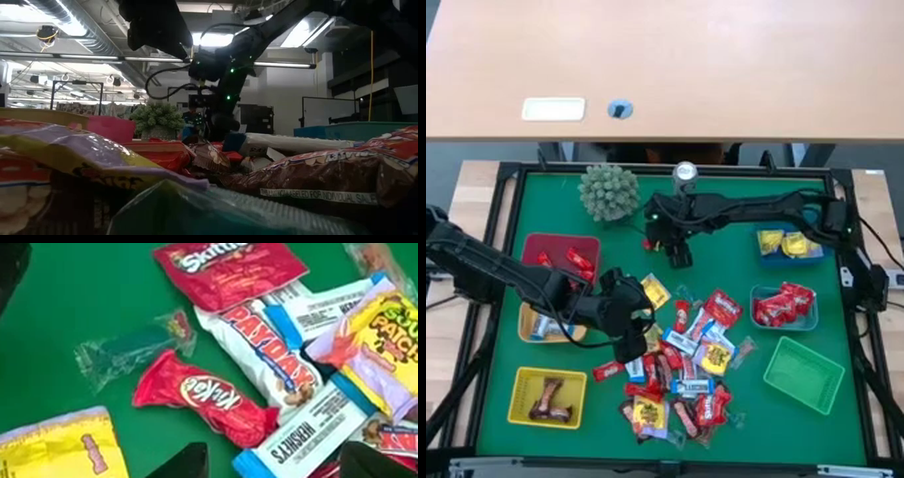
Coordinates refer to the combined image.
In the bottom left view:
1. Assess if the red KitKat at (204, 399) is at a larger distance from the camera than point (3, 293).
Yes
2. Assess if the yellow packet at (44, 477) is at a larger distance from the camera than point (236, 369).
No
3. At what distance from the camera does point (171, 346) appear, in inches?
11.2 in
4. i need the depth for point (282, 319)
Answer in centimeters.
28.4 cm
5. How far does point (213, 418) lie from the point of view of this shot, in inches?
10.0 in
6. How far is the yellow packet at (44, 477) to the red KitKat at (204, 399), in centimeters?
9.5 cm
